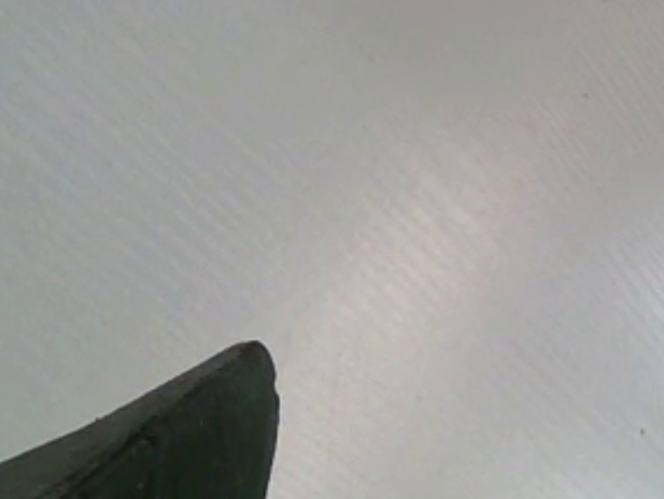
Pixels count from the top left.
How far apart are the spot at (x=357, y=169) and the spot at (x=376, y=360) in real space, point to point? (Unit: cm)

5.3

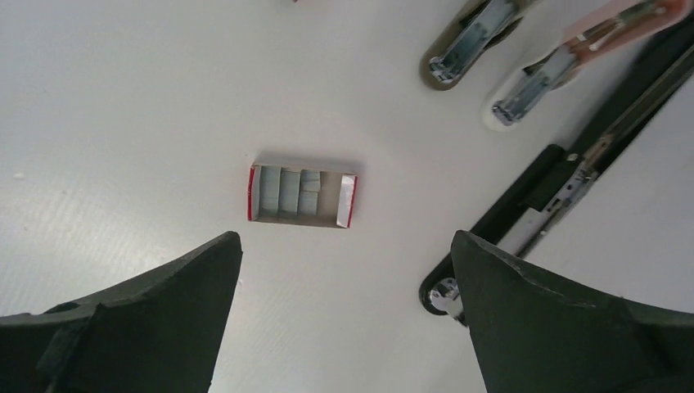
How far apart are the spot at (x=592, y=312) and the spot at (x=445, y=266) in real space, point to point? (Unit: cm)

20.0

